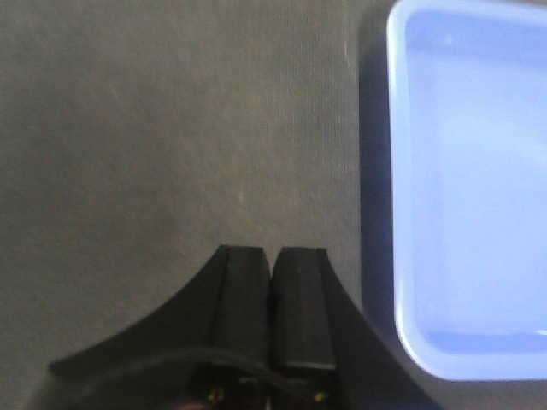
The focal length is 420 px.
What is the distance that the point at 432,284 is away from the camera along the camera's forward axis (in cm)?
29.7

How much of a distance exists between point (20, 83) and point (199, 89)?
0.400ft

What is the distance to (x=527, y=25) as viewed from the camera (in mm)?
327

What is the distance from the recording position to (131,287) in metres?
0.270

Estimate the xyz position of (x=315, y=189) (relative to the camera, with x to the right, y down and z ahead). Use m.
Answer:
(0.037, 0.002, 0.299)

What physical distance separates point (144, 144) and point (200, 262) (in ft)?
0.297

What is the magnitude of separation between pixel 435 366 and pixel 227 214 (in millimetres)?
158

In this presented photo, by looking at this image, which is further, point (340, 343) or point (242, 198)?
point (242, 198)

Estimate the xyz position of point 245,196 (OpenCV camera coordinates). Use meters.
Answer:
(-0.013, 0.008, 0.293)

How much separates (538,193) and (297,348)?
324mm

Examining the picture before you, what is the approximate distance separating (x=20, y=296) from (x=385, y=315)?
0.232 metres

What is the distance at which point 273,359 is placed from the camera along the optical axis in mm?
74

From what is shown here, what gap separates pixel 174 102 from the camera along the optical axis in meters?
0.303

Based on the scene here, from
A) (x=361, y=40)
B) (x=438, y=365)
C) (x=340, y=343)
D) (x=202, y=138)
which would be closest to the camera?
(x=340, y=343)

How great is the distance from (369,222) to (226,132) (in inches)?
4.73

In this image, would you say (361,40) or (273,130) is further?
(361,40)

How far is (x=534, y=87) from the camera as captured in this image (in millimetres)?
347

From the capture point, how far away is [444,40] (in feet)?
1.116

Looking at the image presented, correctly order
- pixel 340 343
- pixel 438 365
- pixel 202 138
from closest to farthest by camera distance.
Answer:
pixel 340 343
pixel 438 365
pixel 202 138

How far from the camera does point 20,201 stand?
0.274 m

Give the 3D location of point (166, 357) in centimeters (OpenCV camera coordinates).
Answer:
(-1.5, 2.6, 6.3)

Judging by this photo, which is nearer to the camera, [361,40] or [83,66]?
[83,66]

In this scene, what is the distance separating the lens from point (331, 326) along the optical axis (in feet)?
0.265
